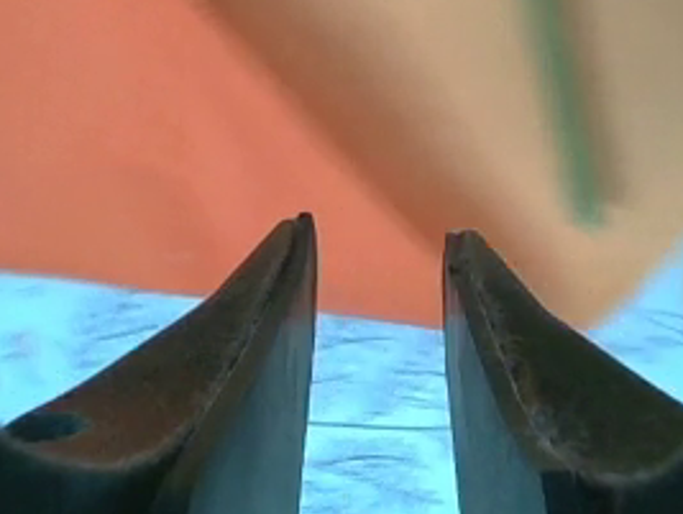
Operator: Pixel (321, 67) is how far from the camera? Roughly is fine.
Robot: Depth: 241 millimetres.
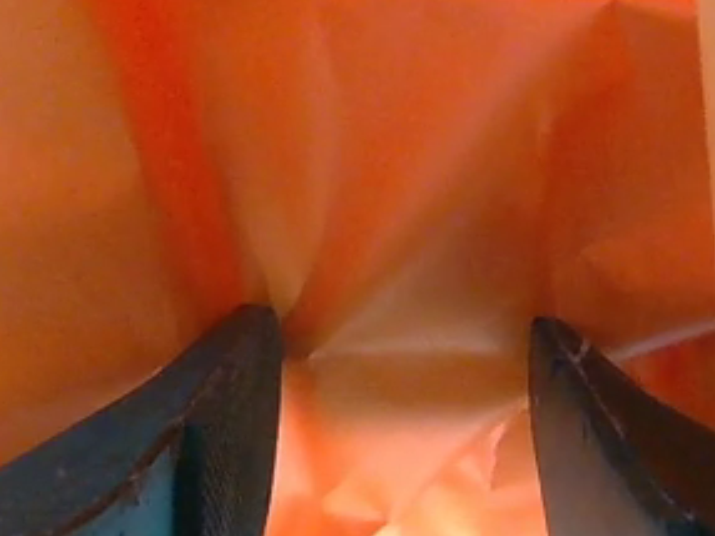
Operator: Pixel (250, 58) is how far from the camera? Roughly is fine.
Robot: Depth: 130 millimetres.
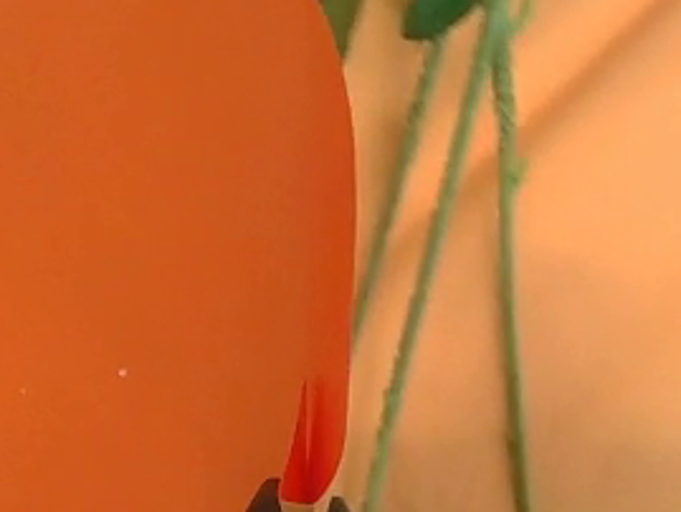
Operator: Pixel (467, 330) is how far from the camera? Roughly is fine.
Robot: Depth: 393 millimetres.
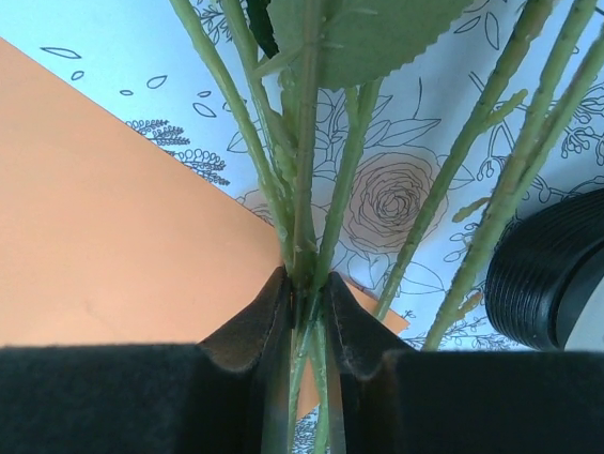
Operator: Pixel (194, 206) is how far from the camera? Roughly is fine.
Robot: Depth: 134 millimetres.
